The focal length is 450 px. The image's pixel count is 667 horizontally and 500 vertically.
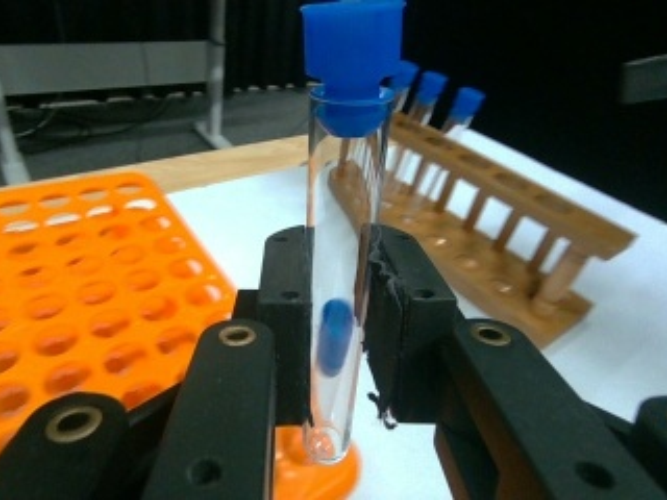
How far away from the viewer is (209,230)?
0.34 m

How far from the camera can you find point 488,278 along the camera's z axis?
33.8 cm

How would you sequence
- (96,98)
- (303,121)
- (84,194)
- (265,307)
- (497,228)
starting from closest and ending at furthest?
(265,307), (84,194), (497,228), (96,98), (303,121)

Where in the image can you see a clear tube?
(332, 282)

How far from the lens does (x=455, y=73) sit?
1.29m

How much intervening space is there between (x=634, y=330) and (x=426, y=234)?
162mm

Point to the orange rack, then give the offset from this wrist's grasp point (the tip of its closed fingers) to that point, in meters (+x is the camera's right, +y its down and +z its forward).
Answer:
[61,303], offset (-0.127, 0.017, 0.086)

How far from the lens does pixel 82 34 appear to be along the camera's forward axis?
1.68 m

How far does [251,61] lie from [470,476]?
2.52 metres

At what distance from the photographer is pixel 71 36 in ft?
5.43

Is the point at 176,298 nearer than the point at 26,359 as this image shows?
No

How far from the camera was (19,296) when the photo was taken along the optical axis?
19.5 centimetres

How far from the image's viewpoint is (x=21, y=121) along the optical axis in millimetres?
1697

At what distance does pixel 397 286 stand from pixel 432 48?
1.42m

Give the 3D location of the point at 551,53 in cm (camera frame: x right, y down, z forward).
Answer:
(49.4, -44.9, 107.4)

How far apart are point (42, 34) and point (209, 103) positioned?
2.115 ft

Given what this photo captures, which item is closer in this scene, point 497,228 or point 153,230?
point 153,230

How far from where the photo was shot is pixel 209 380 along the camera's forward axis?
2.36 inches

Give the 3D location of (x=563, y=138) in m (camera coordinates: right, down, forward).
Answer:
(0.526, -0.256, 1.085)
